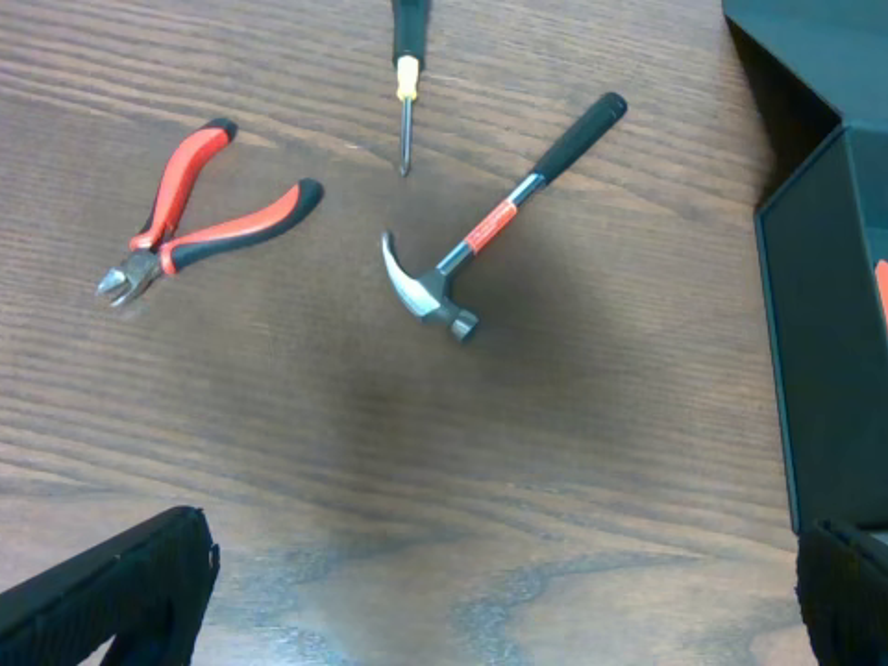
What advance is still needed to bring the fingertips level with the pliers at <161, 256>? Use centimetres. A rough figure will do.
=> 19cm.
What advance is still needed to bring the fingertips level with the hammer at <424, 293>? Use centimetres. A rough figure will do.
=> 20cm.
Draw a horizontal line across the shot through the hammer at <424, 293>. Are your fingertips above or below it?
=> Below.
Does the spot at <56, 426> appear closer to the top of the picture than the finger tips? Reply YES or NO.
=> YES.
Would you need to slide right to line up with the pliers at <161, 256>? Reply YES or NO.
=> NO.
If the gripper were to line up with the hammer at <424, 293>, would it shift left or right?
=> Left.
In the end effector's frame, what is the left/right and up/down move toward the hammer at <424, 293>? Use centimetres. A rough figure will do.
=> Left 4cm, down 4cm.
